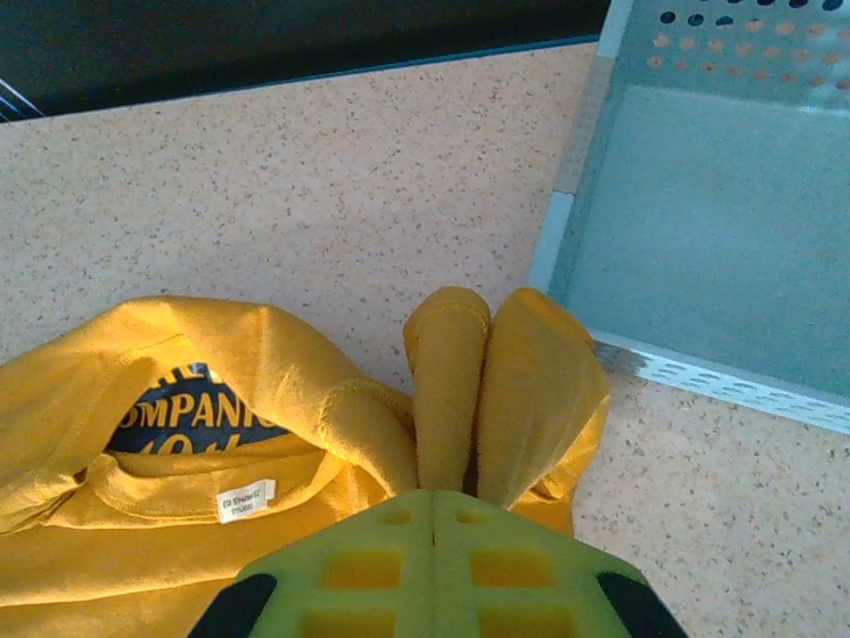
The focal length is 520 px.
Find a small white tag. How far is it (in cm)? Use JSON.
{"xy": [246, 499], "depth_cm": 29.4}
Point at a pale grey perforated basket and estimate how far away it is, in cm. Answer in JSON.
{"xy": [717, 226], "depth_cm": 30.3}
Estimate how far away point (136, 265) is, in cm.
37.8
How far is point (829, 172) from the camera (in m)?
0.299
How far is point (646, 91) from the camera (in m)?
0.336
